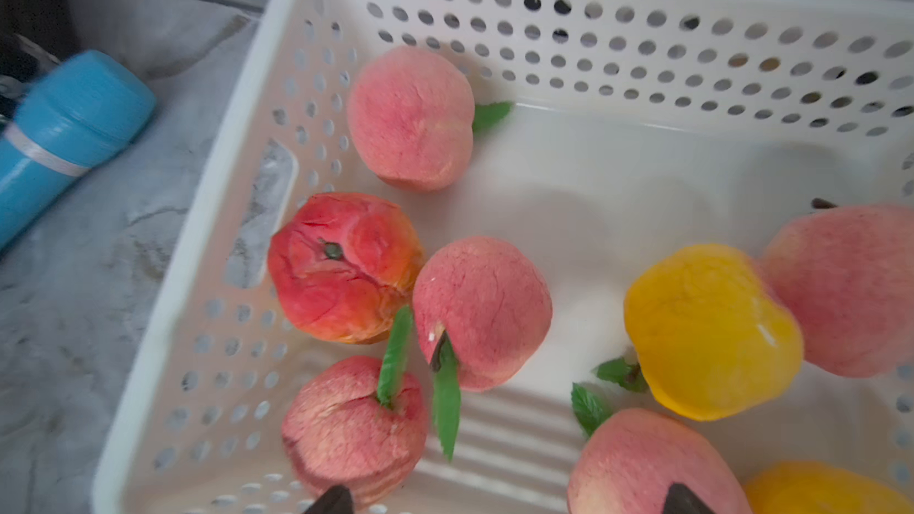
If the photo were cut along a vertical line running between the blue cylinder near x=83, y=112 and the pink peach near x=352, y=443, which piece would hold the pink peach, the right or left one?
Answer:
right
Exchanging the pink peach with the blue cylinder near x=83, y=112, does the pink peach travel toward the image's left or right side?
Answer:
left
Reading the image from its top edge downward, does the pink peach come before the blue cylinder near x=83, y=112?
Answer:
no
